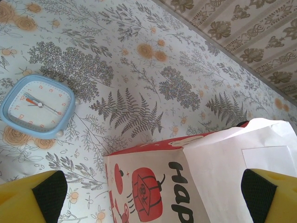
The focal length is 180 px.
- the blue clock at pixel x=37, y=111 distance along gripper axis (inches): 7.1
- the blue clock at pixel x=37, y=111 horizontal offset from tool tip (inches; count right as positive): -7.0
